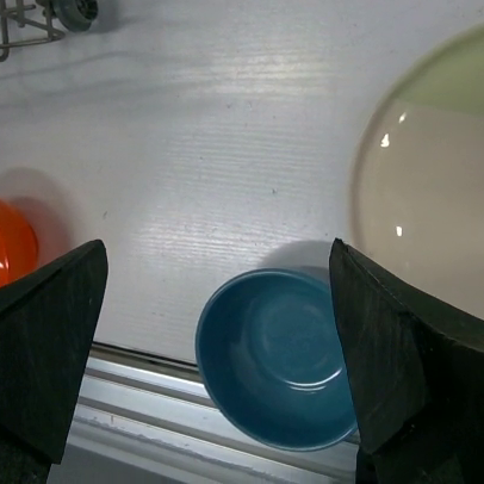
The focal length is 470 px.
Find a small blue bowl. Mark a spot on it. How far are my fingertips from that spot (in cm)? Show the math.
Where the fingertips would meet: pixel (215, 253), depth ≈ 14.9 cm
Small blue bowl: pixel (268, 352), depth ≈ 33.3 cm
Forward = object depth - fingertip depth = 33.3 - 14.9 = 18.4 cm
Right of the fingertips ≈ 3.1 cm
Down from the fingertips ≈ 9.3 cm
Total distance = √(forward² + right² + down²) = √(18.4² + 3.1² + 9.3²) = 20.8 cm
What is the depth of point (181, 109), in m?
0.347
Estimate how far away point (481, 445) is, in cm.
6.1
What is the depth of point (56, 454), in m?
0.109
